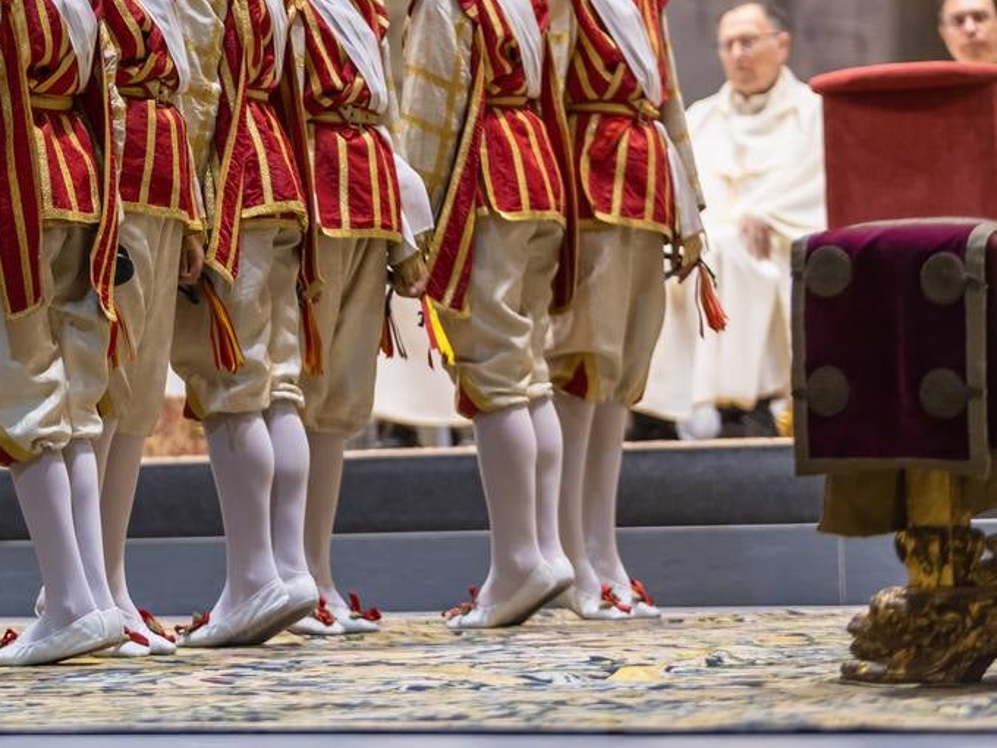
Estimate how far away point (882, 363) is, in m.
9.539
